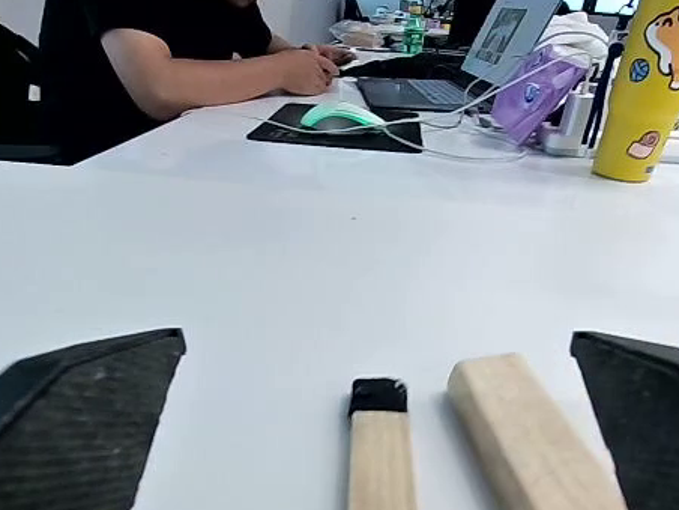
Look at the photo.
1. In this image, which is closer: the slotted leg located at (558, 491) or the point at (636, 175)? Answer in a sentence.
The slotted leg located at (558, 491) sits closer.
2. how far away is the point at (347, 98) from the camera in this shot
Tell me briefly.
Roughly 36.8 inches.
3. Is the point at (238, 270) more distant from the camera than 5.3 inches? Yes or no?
yes
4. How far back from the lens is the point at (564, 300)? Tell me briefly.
11.3 inches, roughly.
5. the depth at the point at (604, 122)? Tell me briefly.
21.5 inches from the camera.
